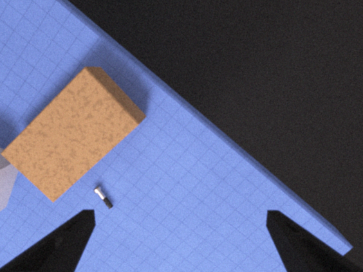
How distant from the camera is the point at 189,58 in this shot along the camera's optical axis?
3.050 feet

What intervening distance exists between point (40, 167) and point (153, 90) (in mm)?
87

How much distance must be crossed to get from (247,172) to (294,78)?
86.6cm

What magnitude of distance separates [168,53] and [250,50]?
0.969 ft

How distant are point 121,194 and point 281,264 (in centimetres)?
13.5

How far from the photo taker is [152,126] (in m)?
0.18

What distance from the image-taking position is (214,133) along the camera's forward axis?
17.9 cm

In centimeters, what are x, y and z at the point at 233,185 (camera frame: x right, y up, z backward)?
(3.8, -3.6, -18.8)

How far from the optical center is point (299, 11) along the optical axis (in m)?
0.88

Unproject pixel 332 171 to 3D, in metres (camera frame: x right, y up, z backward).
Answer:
(0.592, -0.138, -1.021)

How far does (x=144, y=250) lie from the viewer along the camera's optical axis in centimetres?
20.5

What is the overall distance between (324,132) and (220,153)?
0.95m

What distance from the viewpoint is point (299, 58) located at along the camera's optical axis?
918 millimetres

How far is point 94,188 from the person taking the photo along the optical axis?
189 millimetres

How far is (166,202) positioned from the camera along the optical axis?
19.3 cm

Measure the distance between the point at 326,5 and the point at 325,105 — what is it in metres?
0.34

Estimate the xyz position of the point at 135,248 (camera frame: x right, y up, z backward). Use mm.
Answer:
(-36, -89, -204)

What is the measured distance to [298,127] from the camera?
98.1 centimetres
